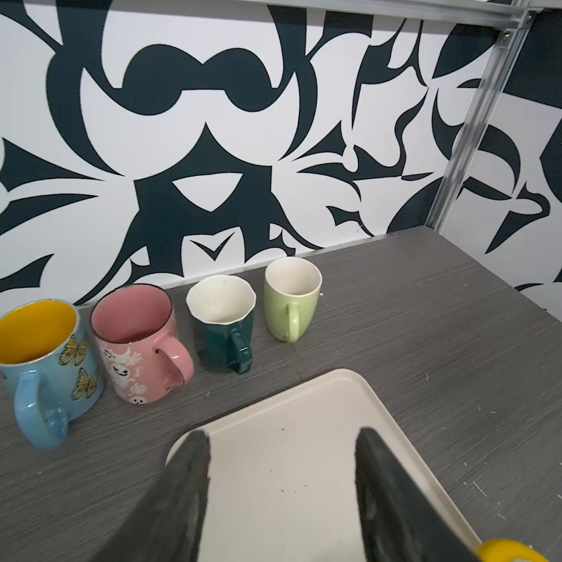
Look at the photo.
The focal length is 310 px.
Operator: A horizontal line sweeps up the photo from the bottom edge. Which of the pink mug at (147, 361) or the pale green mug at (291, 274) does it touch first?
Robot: the pink mug
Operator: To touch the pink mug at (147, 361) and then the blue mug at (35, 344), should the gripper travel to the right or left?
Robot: left
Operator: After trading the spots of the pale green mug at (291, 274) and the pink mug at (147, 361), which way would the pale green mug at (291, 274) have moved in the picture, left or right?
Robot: left
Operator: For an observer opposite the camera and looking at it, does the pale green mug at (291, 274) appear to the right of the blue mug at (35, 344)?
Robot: no
